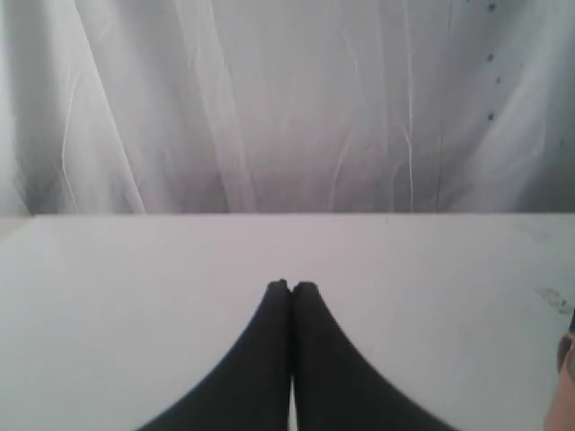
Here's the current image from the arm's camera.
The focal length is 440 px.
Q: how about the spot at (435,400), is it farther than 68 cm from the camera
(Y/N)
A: N.
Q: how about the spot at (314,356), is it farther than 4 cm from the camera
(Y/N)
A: Y.
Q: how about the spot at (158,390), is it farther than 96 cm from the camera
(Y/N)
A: N.
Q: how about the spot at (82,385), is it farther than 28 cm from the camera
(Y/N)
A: Y.
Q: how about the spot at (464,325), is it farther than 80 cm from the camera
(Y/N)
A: N.
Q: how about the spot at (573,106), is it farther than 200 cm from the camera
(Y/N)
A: N.
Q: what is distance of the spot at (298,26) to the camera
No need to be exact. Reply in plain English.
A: 75 cm.
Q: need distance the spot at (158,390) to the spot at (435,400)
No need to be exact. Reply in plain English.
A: Approximately 28 cm.
